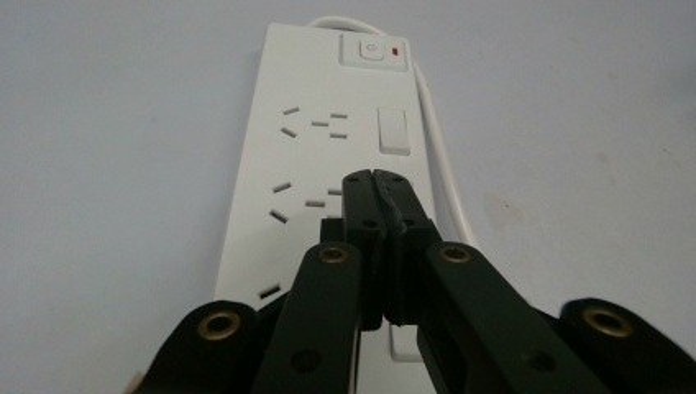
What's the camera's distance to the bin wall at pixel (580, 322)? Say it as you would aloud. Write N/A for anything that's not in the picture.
N/A
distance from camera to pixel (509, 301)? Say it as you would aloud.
sixty-one millimetres
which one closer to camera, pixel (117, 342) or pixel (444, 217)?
pixel (117, 342)
